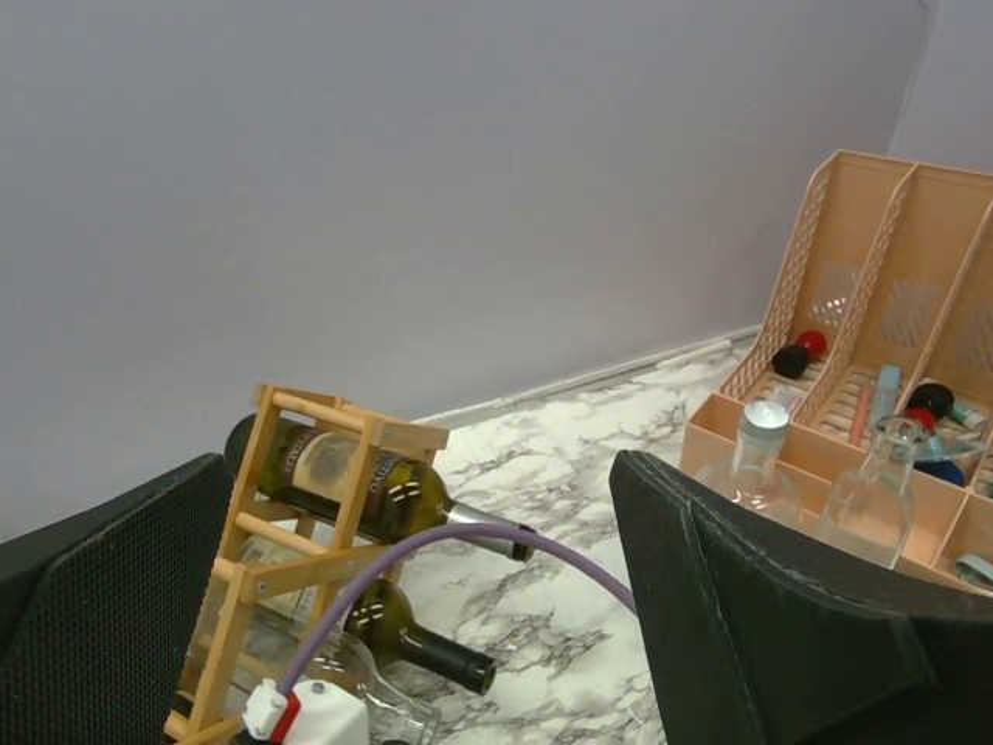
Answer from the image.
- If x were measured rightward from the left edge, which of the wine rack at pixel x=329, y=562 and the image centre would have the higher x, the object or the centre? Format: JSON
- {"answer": "the centre"}
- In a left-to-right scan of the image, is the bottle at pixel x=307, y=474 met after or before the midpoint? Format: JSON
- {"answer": "before"}
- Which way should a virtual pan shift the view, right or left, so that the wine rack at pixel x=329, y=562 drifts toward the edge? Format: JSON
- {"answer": "right"}
